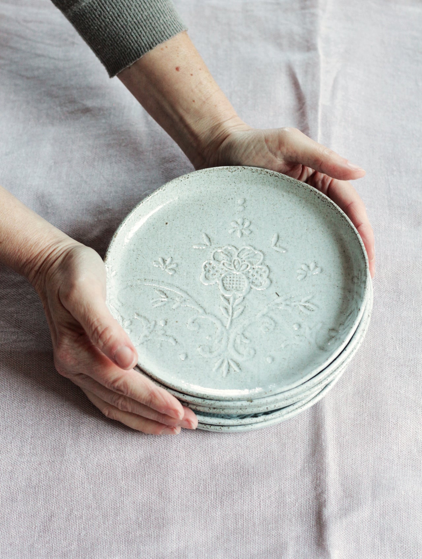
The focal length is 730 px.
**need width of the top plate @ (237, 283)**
19.0 cm

